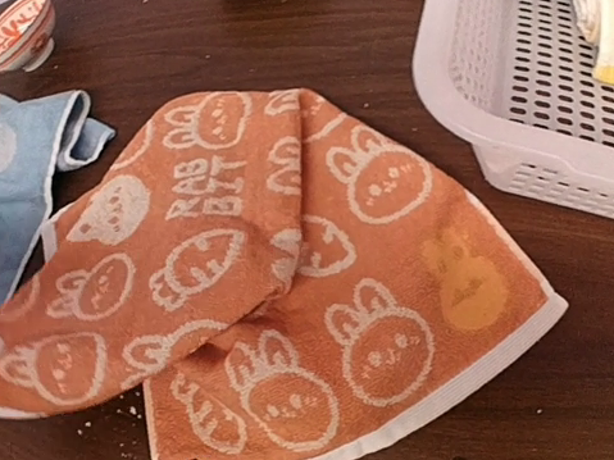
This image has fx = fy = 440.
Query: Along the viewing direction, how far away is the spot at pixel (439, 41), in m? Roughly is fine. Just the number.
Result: 0.16
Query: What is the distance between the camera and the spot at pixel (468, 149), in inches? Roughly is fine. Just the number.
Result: 10
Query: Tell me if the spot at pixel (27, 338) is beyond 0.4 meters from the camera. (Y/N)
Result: N
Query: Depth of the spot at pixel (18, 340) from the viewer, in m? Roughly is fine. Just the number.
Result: 0.22
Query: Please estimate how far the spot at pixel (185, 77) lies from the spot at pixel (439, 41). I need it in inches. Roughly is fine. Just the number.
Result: 9
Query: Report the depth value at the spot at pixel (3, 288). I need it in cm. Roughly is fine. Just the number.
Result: 30
